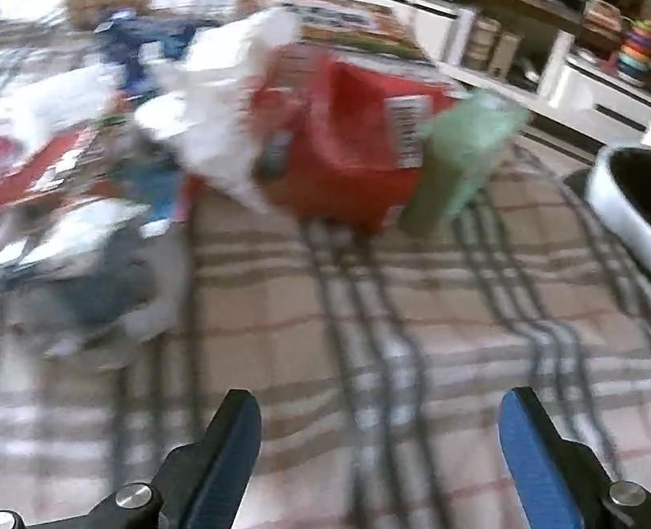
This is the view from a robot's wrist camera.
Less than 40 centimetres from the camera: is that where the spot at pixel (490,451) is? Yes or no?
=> Yes.
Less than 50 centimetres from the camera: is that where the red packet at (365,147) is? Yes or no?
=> Yes.
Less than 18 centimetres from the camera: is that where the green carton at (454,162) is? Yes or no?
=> No.
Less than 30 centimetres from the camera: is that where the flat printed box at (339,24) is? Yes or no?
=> No.
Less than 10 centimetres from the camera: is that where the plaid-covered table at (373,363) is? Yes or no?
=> No.
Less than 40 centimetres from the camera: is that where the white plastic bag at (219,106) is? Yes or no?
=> Yes.
